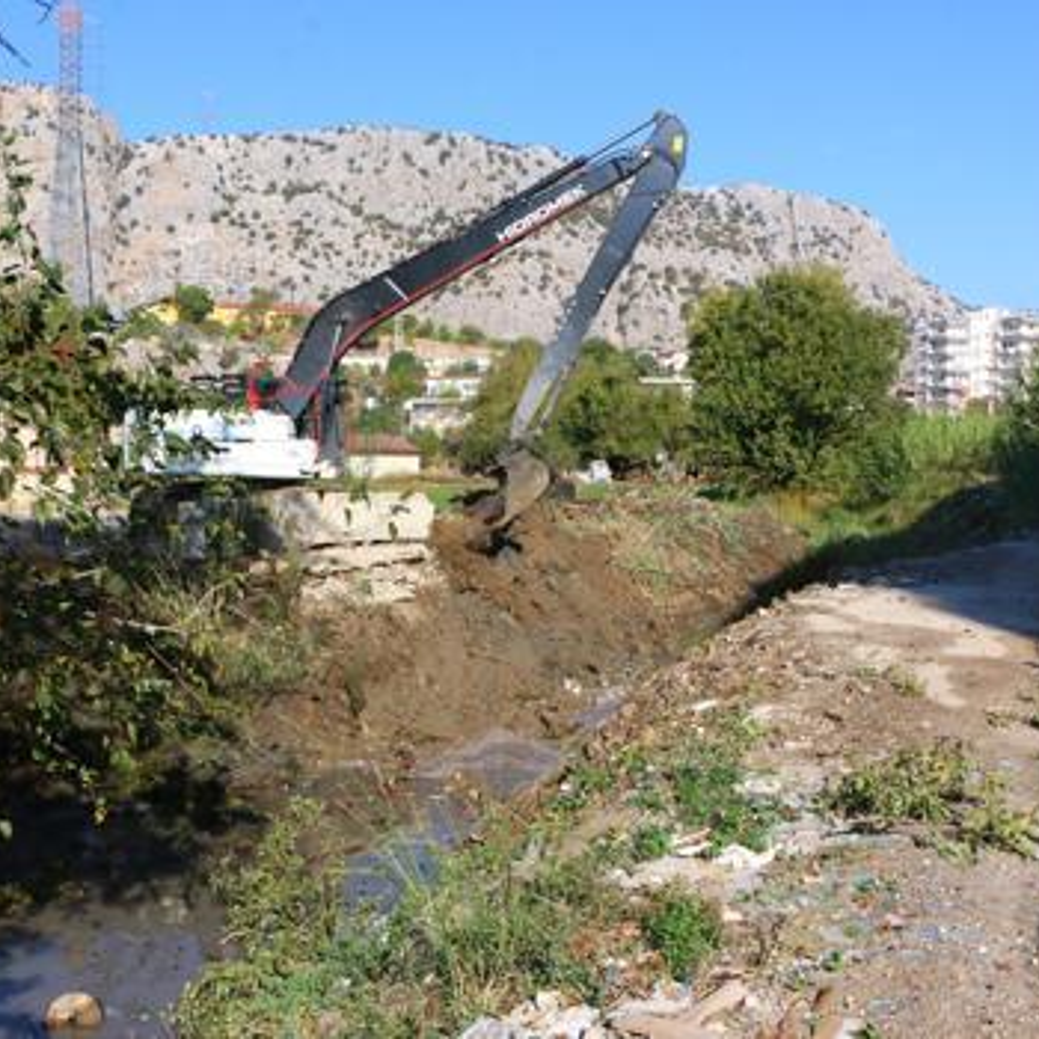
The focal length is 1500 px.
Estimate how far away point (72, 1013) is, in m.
8.82
